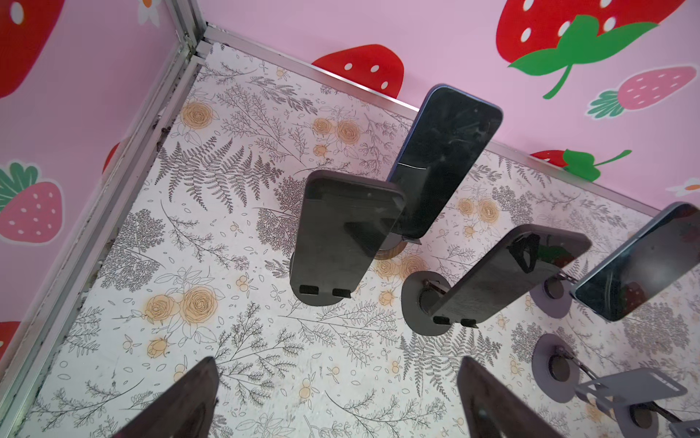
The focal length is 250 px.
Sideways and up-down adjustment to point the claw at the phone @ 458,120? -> Right: 10.5 cm, up: 7.1 cm.
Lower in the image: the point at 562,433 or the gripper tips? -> The point at 562,433.
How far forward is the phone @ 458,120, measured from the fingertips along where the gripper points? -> 16.6 cm.
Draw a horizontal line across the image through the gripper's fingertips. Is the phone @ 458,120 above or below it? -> Above.
